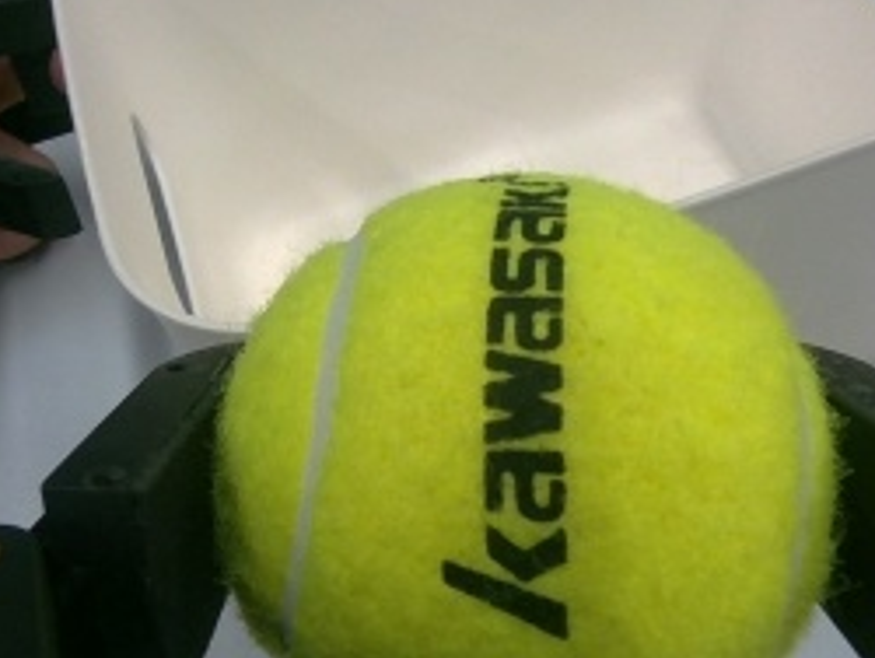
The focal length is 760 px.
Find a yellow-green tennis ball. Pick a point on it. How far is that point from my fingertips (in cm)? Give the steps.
Where the fingertips would meet: at (510, 453), depth ≈ 11.2 cm
Yellow-green tennis ball: at (526, 502), depth ≈ 6.4 cm
Ahead = object depth − fingertip depth = 6.4 − 11.2 = -4.8 cm
Right of the fingertips ≈ -0.2 cm
Down from the fingertips ≈ 0.1 cm
Straight-line distance = √(ahead² + right² + down²) = √((-4.8)² + (-0.2)² + 0.1²) = 4.8 cm
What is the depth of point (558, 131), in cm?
35.1
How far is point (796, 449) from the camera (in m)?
0.071
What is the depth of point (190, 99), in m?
0.269
